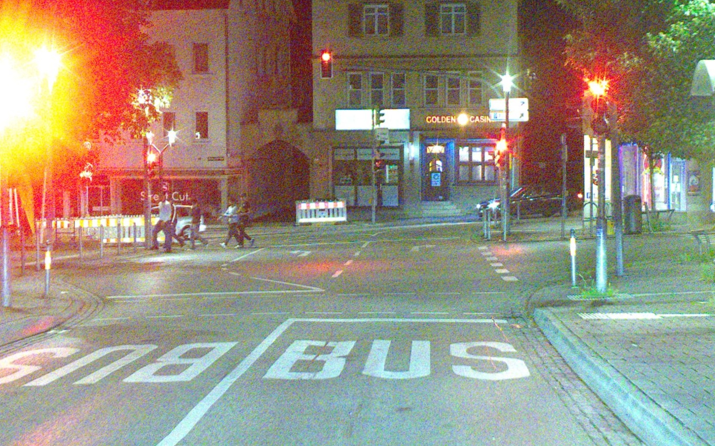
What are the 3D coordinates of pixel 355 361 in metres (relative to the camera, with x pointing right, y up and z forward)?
(-0.02, -1.29, 16.49)

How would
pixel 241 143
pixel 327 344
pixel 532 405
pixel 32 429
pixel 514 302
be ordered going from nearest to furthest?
1. pixel 32 429
2. pixel 532 405
3. pixel 327 344
4. pixel 514 302
5. pixel 241 143

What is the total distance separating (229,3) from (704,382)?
67755 millimetres

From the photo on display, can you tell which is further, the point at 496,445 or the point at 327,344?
the point at 327,344

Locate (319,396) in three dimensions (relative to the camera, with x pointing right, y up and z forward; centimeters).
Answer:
(-30, -136, 1397)

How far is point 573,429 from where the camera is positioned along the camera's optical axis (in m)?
11.7

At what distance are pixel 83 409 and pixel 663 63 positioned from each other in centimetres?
1087

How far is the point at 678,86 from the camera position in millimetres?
21252

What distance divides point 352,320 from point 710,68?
533cm

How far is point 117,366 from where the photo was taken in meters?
16.3

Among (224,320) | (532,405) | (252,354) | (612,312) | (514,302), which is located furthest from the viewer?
(514,302)

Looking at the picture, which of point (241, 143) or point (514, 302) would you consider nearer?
point (514, 302)

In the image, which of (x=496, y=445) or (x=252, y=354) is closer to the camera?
(x=496, y=445)

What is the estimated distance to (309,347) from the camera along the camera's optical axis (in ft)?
58.7

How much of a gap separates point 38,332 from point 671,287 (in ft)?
33.3

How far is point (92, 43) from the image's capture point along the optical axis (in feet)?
169

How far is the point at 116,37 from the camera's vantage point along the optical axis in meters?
52.1

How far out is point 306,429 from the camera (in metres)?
11.7

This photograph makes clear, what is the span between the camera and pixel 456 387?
14.3 metres

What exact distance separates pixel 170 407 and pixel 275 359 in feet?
11.9

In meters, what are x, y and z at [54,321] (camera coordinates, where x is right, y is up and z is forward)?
(-3.72, -1.21, 21.84)

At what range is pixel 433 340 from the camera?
62.2 ft

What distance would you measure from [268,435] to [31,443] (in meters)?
1.51
